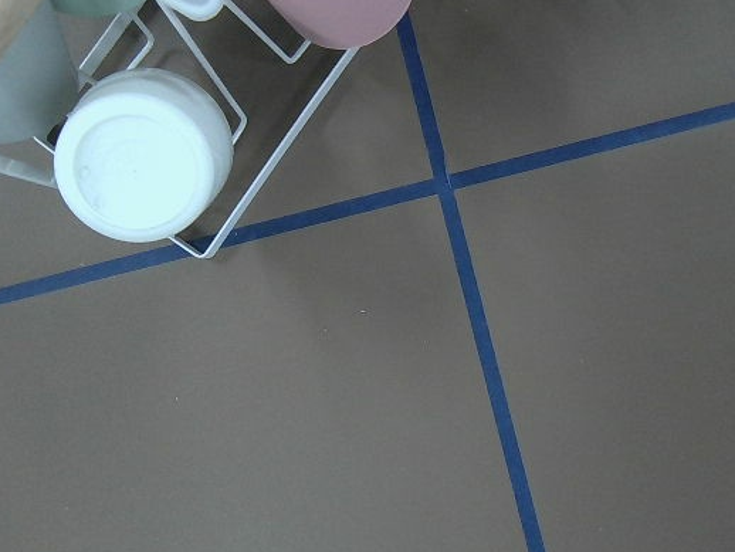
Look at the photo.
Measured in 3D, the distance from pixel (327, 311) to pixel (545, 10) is 22.8 cm.
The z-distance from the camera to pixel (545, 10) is 39.7 cm.
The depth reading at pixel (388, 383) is 40.8 cm.
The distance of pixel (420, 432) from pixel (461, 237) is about 12.2 cm.
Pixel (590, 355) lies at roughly 39.7 cm from the camera.
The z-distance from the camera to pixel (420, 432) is 40.6 cm.
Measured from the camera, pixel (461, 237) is 40.3 cm away.
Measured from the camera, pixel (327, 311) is 41.0 cm away.
